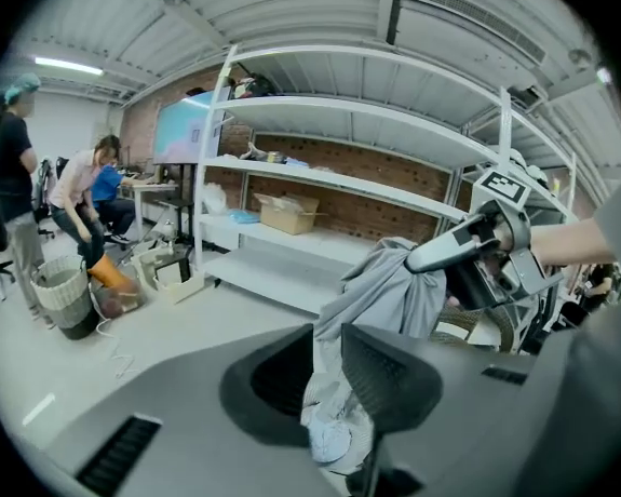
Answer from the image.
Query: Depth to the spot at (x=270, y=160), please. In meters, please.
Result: 0.996 meters
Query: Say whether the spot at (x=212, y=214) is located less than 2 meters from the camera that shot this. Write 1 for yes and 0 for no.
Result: 1
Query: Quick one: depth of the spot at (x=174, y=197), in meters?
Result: 1.590 meters
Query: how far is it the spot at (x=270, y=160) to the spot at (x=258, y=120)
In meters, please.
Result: 0.502 meters
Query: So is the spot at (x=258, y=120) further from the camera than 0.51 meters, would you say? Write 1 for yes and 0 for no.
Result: 1
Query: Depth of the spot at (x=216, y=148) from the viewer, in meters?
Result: 1.120 meters
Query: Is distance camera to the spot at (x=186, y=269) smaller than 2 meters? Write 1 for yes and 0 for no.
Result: 1
